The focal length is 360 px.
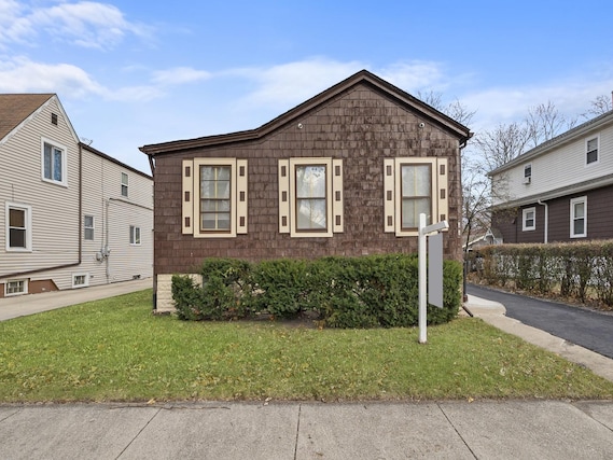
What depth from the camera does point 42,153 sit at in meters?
13.0

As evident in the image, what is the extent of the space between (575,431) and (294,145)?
7052 millimetres

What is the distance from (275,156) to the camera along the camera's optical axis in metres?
8.50

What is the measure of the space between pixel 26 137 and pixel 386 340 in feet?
44.6

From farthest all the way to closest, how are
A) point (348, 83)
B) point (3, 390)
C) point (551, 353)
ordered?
point (348, 83)
point (551, 353)
point (3, 390)

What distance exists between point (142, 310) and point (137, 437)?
615 cm

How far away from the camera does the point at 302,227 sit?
8.44 m

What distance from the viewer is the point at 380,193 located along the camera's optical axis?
8.40 metres

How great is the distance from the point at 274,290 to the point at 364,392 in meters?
3.45

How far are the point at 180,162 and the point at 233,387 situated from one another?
6004mm

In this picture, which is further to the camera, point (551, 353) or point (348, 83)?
point (348, 83)

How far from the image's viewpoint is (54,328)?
6.83 m

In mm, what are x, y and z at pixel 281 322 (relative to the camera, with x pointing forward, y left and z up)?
(7123, 493, -1834)

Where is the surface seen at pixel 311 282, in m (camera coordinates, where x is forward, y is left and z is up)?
(6.87, -0.10, -1.01)

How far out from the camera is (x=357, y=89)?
28.0 ft

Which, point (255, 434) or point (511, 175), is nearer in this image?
point (255, 434)

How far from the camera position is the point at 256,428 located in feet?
10.6

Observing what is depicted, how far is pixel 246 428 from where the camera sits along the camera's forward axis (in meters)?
3.23

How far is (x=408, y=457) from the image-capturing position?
9.16 ft

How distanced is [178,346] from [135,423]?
2.20 meters

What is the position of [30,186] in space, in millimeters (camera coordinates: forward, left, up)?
(12477, 9541, 1491)

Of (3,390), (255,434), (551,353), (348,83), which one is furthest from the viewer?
(348,83)

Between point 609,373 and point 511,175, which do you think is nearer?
point 609,373
